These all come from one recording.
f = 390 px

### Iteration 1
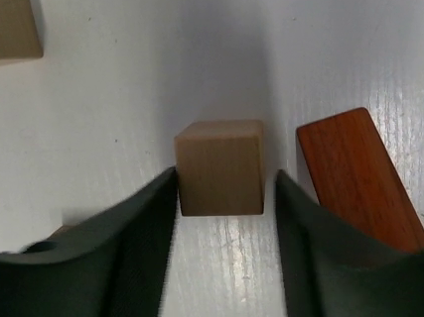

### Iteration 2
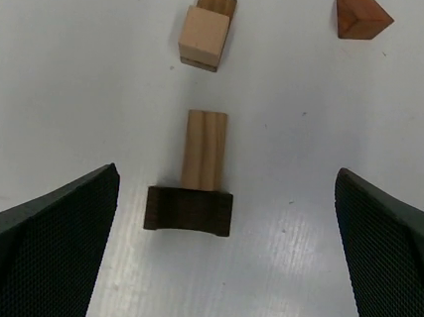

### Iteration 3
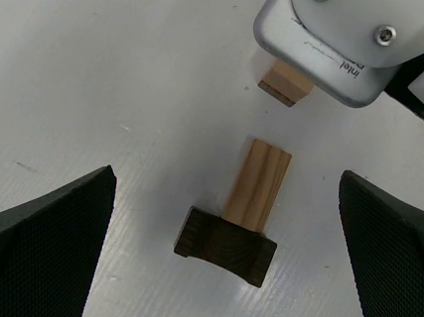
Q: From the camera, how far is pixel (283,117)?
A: approx. 0.29 m
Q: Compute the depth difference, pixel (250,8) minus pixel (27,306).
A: approx. 0.19 m
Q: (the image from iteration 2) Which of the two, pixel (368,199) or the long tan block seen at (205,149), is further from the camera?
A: the long tan block seen at (205,149)
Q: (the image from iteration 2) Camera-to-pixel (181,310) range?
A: approx. 0.30 m
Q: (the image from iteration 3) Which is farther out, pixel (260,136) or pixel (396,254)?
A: pixel (260,136)
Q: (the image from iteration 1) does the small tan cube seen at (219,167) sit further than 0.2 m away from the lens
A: nope
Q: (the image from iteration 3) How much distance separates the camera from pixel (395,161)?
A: approx. 0.29 m
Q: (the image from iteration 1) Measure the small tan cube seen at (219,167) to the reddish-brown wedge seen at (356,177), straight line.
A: approx. 0.05 m
